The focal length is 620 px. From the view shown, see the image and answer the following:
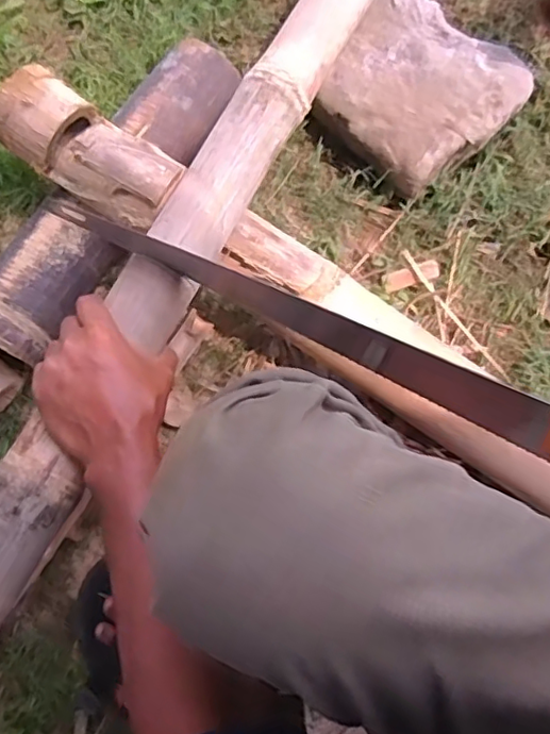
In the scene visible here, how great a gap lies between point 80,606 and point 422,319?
50.1cm

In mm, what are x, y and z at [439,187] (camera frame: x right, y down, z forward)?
(192, -214, 737)

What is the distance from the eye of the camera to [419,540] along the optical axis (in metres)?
0.252

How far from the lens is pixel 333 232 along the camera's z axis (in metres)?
0.767

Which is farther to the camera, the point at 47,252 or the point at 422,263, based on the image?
the point at 422,263

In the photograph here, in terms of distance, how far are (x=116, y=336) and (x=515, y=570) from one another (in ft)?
1.066

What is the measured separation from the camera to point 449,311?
75.0cm

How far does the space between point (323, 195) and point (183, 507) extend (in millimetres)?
591

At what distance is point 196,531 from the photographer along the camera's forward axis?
9.44 inches

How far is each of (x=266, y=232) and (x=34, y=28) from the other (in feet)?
1.708

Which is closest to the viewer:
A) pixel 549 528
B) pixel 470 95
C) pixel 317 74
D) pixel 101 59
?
pixel 549 528

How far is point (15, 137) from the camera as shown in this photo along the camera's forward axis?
586 millimetres

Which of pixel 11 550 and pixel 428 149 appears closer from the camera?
pixel 11 550

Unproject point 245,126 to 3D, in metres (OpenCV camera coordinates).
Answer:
(-0.028, -0.218, 0.542)

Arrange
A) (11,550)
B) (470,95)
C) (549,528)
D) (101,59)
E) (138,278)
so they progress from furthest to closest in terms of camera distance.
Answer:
(101,59)
(470,95)
(138,278)
(11,550)
(549,528)

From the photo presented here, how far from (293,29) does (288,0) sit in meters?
0.303

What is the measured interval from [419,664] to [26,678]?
0.518 meters

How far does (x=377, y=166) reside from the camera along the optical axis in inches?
29.11

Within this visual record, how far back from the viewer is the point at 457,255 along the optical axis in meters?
0.764

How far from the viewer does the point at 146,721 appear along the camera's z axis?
32.6 cm

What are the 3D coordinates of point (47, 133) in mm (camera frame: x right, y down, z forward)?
(-228, -234, 583)

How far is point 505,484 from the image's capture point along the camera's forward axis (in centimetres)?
66.1

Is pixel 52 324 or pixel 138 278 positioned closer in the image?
pixel 138 278
